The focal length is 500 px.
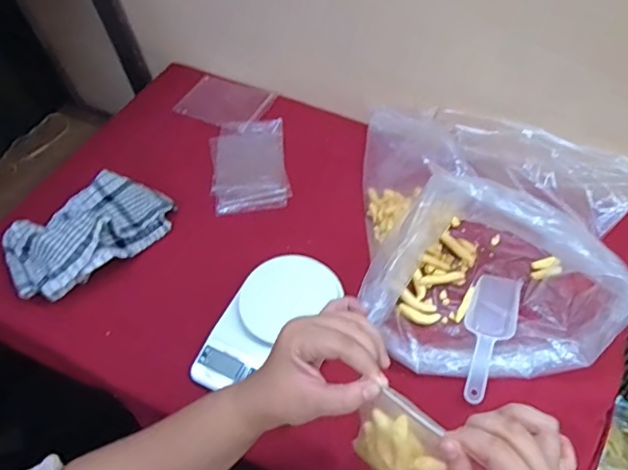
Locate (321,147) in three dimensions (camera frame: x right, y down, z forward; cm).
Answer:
(1.2, -13.7, 78.0)

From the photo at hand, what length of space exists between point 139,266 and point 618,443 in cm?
81.6

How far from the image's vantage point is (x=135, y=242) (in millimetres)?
665

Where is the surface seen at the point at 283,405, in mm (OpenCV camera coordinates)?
(-21, 120, 352)

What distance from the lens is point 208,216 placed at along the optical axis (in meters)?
0.705

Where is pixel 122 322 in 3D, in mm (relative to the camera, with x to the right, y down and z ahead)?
(-255, 116, 682)

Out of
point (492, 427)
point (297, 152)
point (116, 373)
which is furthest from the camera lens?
point (297, 152)

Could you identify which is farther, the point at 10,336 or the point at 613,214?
the point at 10,336

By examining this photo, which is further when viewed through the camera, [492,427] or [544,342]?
[544,342]

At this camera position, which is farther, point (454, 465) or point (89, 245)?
point (89, 245)

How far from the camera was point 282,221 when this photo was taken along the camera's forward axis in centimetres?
76.0

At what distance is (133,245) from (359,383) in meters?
0.427

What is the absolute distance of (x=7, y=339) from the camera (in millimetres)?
662

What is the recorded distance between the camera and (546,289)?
585 millimetres

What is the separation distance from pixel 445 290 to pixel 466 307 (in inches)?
1.27

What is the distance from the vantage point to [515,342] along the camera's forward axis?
1.800 feet

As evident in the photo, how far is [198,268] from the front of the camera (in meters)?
0.714

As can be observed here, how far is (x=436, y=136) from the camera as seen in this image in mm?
661

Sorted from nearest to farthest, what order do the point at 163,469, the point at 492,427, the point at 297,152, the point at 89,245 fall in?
the point at 492,427 < the point at 163,469 < the point at 89,245 < the point at 297,152

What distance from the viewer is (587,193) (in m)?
0.590

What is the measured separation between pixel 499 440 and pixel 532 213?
27.5 centimetres

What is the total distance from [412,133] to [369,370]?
413 mm

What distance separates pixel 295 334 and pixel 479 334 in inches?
10.68
